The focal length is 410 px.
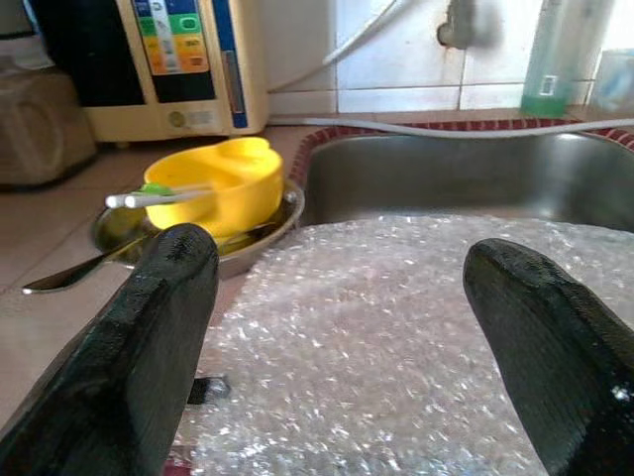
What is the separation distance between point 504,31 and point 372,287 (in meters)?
0.534

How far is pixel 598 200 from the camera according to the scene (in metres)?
0.530

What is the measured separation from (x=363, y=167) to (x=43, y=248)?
408 mm

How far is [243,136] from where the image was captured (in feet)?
1.708

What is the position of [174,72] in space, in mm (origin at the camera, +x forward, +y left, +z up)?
(461, 170, 192)

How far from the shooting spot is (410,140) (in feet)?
1.865

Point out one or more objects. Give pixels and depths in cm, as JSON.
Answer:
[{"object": "white-handled utensil", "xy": [163, 195], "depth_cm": 25.0}, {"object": "spoon", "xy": [80, 273], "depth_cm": 23.4}]

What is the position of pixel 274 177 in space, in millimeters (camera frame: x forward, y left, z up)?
(313, 36, 47)

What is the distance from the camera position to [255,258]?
0.275m

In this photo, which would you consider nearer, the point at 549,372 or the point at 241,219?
the point at 549,372

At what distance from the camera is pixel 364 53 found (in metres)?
0.598

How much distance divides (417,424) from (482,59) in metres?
0.589

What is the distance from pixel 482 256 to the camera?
98 millimetres

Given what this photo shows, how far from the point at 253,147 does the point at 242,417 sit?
0.258 metres

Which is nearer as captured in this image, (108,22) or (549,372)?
(549,372)

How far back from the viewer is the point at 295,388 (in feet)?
0.604

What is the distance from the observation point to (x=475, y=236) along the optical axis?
255 mm

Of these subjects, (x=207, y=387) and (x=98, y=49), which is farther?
(x=98, y=49)
